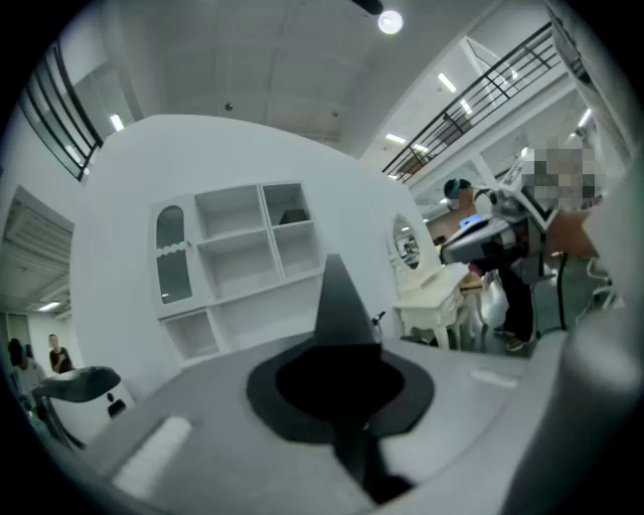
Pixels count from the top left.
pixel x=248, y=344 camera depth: 828 mm
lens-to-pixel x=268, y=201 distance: 1049 mm
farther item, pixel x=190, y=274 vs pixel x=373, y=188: Pixel x=373, y=188
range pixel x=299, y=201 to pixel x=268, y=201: 233 mm
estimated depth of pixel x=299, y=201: 1070 mm
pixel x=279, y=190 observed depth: 974 mm
